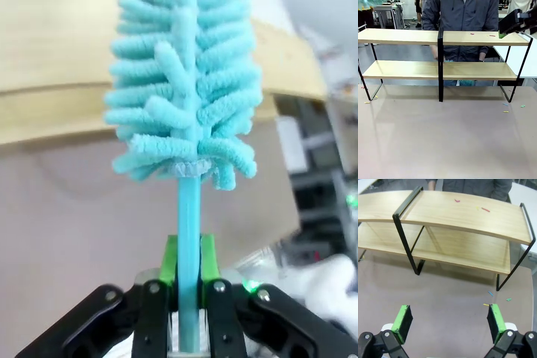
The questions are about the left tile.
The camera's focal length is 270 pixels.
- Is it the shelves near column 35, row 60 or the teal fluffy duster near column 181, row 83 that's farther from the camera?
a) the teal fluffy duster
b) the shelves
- b) the shelves
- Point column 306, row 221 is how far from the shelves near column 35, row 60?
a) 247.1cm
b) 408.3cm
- a) 247.1cm
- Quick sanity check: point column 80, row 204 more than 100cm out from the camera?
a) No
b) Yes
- a) No
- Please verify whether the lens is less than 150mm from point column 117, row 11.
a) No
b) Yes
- a) No
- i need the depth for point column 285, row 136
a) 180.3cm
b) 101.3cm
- a) 180.3cm
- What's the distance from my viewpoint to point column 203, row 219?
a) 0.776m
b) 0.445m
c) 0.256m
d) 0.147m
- a) 0.776m
